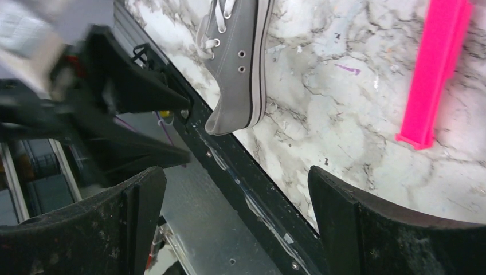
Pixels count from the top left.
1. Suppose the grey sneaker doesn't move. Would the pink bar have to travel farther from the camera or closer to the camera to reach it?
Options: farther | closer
farther
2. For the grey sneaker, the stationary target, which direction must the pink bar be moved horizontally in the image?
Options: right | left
left
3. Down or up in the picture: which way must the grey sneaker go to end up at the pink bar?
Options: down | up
down
